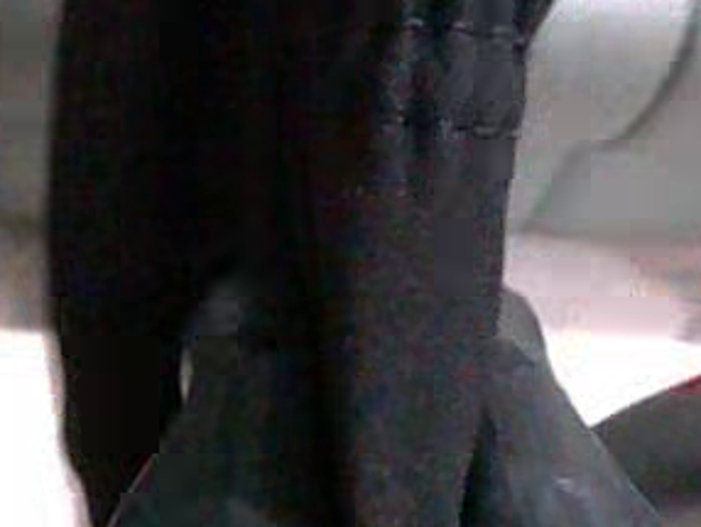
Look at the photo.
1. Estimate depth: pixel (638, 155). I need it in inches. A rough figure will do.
It's 35 inches away.
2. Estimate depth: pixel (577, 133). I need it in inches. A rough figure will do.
It's 33 inches away.
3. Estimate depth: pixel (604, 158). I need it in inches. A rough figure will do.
It's 35 inches away.
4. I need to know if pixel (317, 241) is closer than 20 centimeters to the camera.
Yes
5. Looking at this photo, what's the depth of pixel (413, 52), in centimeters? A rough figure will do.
Looks like 6 centimeters.
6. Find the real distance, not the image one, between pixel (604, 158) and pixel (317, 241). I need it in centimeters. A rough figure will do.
approx 87 centimeters
